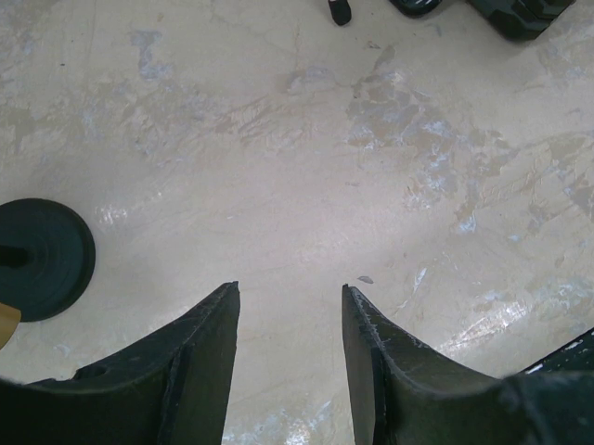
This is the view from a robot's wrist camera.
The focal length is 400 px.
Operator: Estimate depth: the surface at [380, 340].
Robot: Seen from the camera, the surface at [380, 340] lies at a depth of 0.089 m.
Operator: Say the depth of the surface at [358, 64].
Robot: The camera sees the surface at [358, 64] at a depth of 0.403 m.
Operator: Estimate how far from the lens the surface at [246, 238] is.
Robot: The surface at [246, 238] appears at a camera distance of 0.373 m.
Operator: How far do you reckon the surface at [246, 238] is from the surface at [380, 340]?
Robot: The vector from the surface at [246, 238] to the surface at [380, 340] has a length of 0.291 m.
